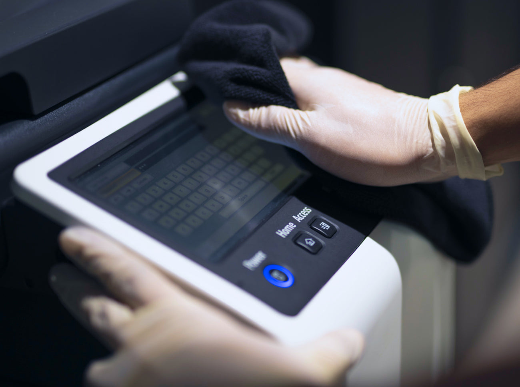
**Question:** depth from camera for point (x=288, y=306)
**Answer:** ~381mm.

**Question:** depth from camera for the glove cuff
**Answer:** ~436mm.

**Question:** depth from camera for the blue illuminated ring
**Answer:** ~392mm.

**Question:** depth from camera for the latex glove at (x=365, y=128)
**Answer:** ~445mm.

